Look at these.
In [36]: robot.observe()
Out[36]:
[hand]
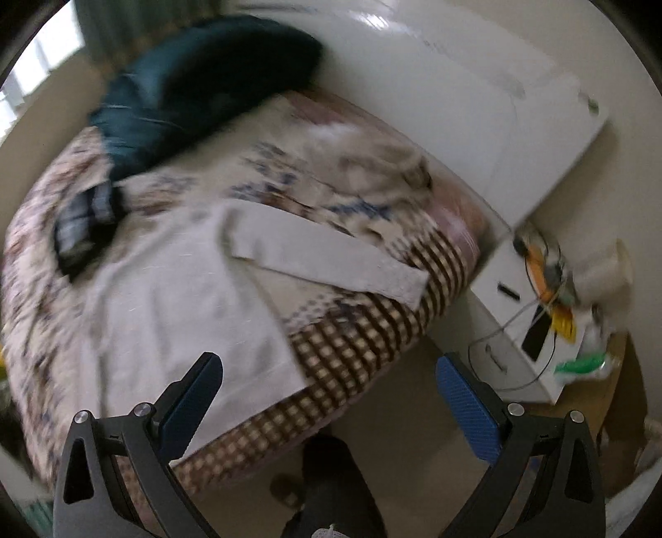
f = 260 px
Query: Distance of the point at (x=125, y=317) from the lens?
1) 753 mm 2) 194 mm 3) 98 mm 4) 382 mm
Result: 4
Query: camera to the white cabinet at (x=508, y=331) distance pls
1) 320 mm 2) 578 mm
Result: 2
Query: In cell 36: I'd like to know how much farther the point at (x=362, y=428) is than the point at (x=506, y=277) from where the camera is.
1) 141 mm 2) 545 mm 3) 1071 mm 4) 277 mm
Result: 4
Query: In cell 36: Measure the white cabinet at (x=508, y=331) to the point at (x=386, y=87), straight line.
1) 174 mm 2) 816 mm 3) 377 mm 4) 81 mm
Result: 2
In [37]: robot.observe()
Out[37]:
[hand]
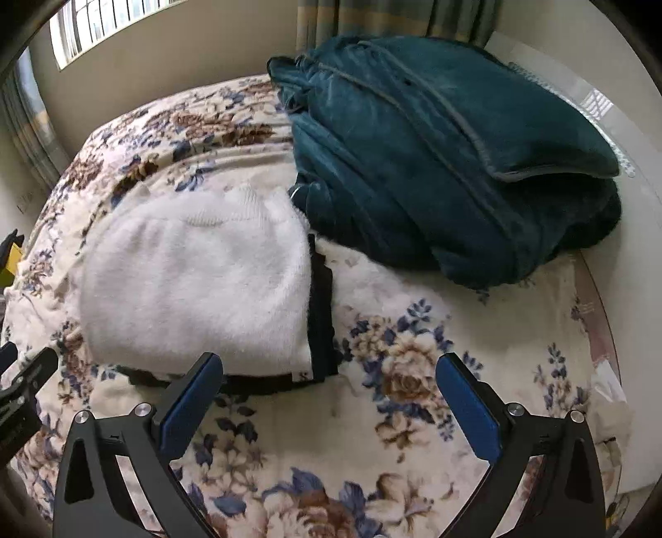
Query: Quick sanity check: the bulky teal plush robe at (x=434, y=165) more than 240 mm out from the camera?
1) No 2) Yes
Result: 2
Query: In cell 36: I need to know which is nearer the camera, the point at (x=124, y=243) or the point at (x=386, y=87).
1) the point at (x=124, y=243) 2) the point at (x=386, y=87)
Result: 1
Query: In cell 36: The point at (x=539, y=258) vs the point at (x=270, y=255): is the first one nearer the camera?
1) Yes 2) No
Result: 2
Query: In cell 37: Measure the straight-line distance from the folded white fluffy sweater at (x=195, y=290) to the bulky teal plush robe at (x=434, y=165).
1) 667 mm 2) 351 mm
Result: 2
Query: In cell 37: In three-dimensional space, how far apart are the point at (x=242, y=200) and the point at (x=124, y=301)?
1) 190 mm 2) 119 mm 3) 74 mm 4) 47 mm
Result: 1
